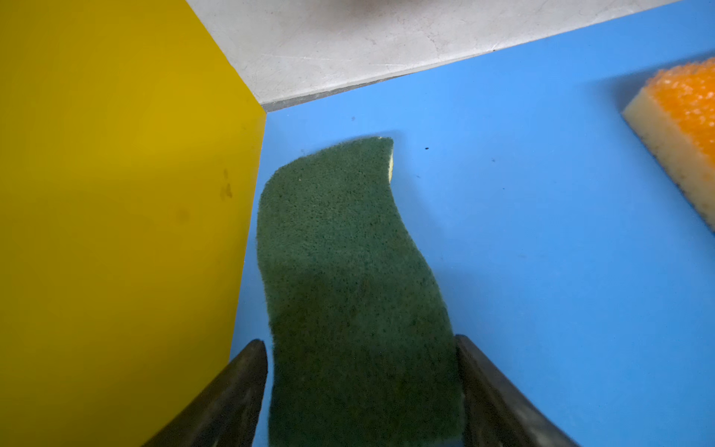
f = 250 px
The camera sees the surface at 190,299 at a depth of 0.11 metres.
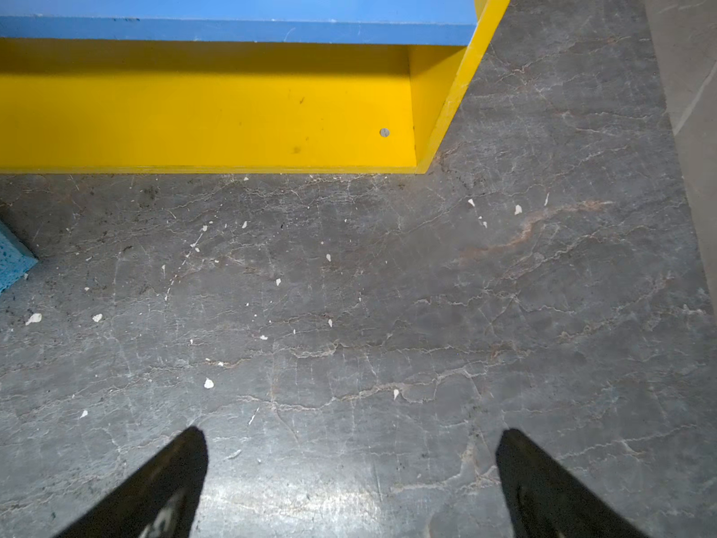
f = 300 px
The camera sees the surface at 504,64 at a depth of 0.34 metres.
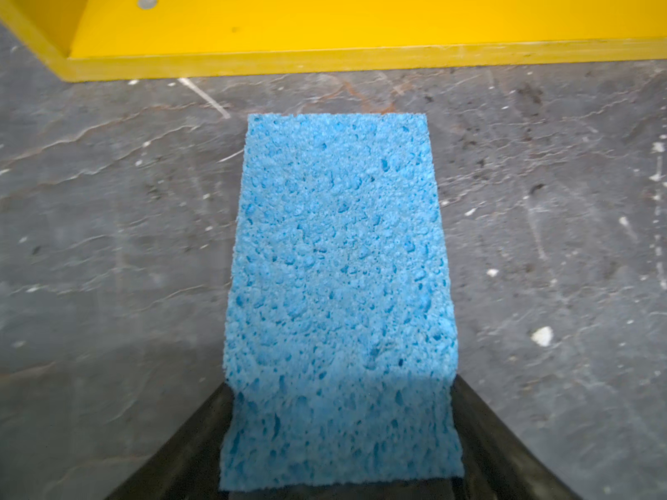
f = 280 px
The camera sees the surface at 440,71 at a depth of 0.14 metres.
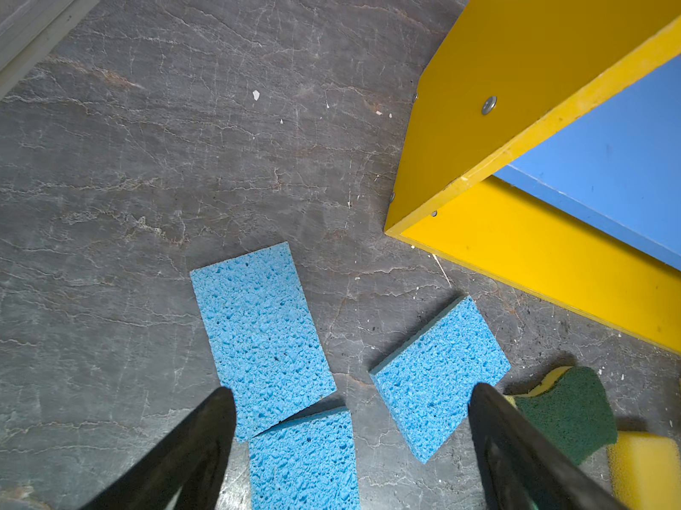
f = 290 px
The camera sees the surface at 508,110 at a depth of 0.14 metres.
